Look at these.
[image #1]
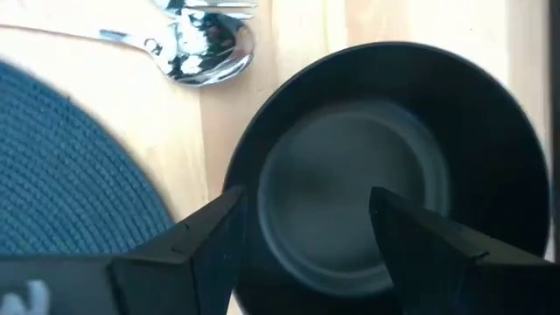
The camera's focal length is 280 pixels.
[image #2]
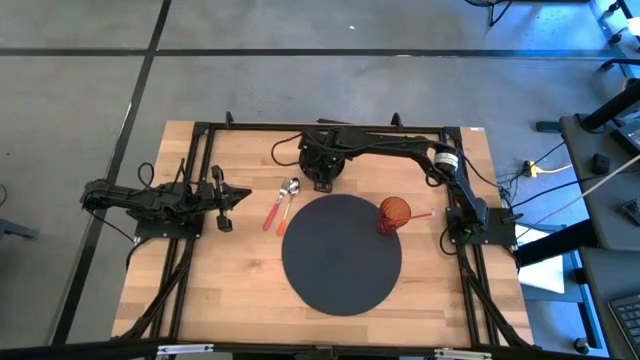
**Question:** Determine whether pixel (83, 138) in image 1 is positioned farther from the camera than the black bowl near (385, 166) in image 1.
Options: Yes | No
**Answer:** No

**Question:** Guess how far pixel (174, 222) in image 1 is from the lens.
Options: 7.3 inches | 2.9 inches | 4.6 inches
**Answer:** 7.3 inches

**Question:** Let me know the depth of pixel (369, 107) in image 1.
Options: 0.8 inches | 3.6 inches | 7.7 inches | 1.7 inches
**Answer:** 7.7 inches

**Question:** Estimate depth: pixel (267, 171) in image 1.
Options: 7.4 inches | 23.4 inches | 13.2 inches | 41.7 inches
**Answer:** 7.4 inches

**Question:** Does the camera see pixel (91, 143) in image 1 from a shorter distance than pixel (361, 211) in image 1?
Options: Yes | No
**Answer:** Yes

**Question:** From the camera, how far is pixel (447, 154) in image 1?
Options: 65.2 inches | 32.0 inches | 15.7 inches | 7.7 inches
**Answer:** 7.7 inches

